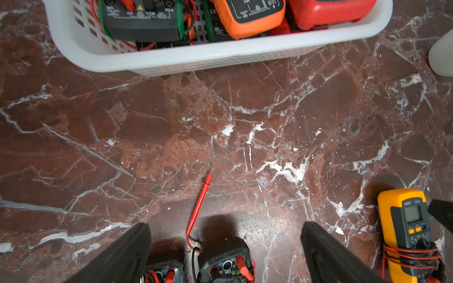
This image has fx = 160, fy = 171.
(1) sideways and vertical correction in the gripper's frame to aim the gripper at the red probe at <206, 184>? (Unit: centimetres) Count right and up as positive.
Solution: (-2.7, -7.2)
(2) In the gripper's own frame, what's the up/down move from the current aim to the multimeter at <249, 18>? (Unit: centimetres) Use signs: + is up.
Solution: +12.3
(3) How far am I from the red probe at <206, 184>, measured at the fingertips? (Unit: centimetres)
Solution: 14.3
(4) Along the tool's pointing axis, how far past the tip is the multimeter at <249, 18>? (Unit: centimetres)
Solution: 15.7
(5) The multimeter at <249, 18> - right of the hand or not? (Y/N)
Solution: Y
